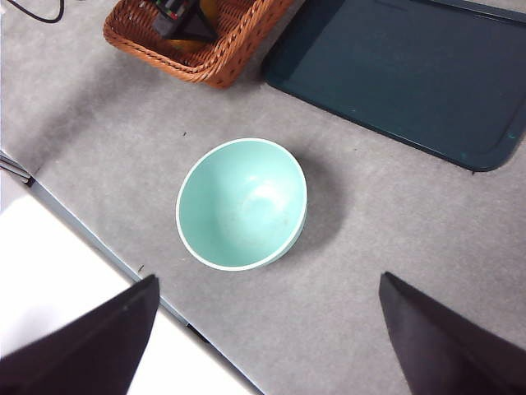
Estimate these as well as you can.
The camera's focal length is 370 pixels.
### Relative to the gripper, how far over to the left or right is the plate near (403, 74) (inches)? Leave out the unit. Count right as positive.
5.2

### The bowl near (242, 202), left or right of the fingertips, and how much (inches)? Leave out the unit. Count right as positive.
-1.1

### Forward gap along the approach axis between gripper tips and the plate near (403, 74) (inches)? Leave out the unit.
11.3

### How much higher or lower than the tool line is the plate near (403, 74), as seen by the wrist camera (inches)? Leave out the unit. Positive means down.
-2.0

### how far do I still have to push forward to be even with the bowl near (242, 202)
In inches, please. Leave out the unit.
9.6

